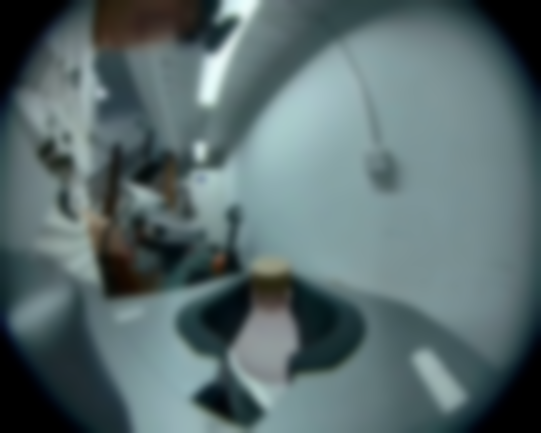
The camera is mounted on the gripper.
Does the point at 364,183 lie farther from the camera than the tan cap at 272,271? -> Yes
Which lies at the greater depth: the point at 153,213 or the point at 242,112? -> The point at 242,112
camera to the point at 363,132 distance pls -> 41.9 cm
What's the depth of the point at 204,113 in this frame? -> 166.2 cm
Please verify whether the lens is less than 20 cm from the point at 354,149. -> No
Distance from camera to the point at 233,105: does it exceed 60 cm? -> Yes
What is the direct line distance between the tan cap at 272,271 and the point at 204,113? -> 257.7 cm
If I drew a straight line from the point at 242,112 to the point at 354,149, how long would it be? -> 207.7 cm
